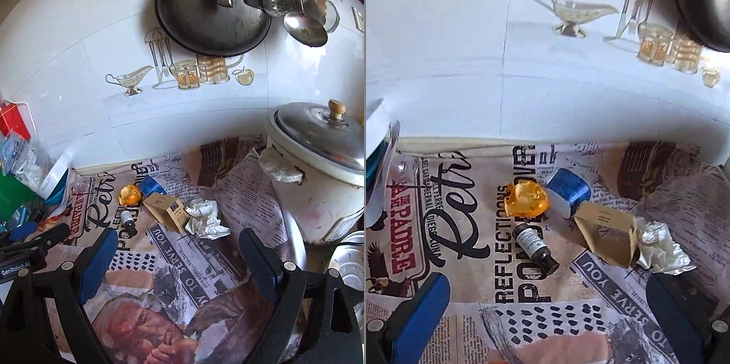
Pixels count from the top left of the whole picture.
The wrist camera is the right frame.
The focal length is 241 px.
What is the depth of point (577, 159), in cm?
41.4
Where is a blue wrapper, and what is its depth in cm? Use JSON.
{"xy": [569, 190], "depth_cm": 32.4}
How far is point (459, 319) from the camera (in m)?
0.235
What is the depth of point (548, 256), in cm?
29.1
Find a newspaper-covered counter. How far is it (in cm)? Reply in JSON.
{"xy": [477, 331], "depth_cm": 22.9}
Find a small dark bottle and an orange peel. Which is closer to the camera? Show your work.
Small dark bottle: at (536, 247), depth ≈ 29.0 cm
Orange peel: at (526, 200), depth ≈ 32.7 cm
Compare the depths: 29.0 < 32.7
Closer to the camera: small dark bottle
